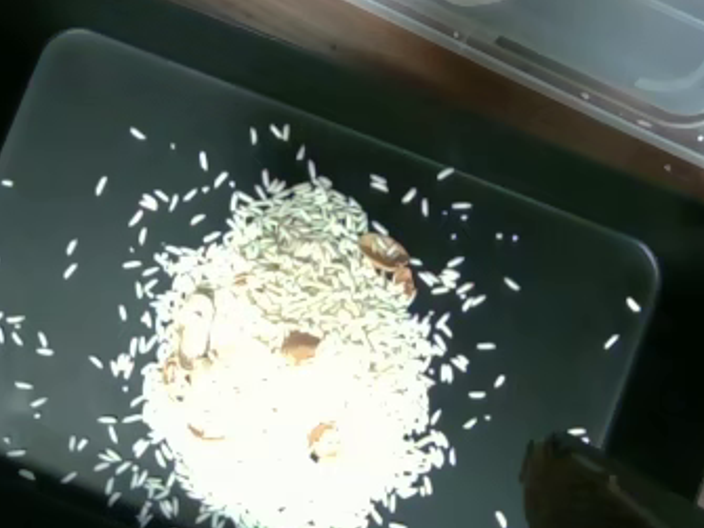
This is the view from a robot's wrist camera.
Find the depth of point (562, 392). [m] around 0.27 m
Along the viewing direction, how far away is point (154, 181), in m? around 0.24 m
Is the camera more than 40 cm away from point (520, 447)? no
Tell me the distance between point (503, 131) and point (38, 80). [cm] around 17 cm
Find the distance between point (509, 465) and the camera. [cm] around 26 cm
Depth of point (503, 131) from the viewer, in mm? around 235 mm
